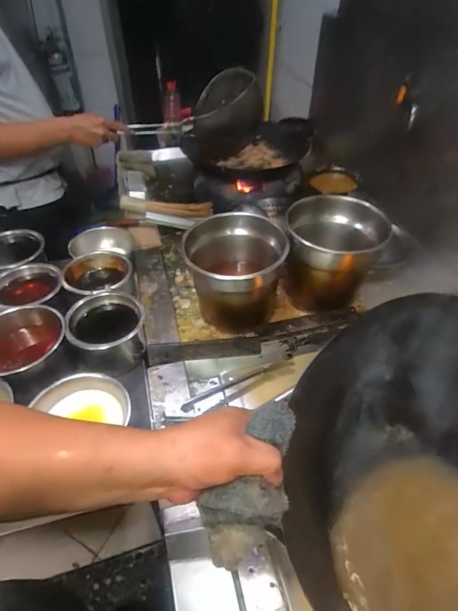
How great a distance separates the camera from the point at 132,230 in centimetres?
116.1

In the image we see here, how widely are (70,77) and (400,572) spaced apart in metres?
2.790

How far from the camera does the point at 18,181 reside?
1087 mm

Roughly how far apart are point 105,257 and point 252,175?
0.615m

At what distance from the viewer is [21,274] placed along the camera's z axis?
0.869 meters

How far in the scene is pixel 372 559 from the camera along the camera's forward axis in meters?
0.408

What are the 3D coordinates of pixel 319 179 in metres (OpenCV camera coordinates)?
(0.312, -0.435, 1.246)

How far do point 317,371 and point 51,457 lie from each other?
0.988 feet

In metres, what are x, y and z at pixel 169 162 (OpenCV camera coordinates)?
(-0.282, -0.684, 1.719)

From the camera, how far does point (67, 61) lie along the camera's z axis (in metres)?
2.184

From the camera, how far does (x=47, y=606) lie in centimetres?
109.2

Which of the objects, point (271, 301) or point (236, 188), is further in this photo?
point (236, 188)

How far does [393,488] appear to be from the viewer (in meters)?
0.468

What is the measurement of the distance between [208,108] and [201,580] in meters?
1.088

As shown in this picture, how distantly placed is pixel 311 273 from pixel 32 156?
0.849 m

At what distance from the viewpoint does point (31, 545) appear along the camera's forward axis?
118.9cm

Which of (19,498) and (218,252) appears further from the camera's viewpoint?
(218,252)

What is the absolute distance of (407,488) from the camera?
18.54 inches

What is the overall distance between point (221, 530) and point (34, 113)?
45.90 inches

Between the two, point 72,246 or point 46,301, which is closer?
point 46,301

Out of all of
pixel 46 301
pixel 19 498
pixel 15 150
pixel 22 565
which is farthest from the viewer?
pixel 22 565

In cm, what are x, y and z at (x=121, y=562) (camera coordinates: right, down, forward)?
(-35.5, 84.6, 118.7)

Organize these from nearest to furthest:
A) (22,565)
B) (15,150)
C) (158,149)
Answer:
(15,150) → (22,565) → (158,149)
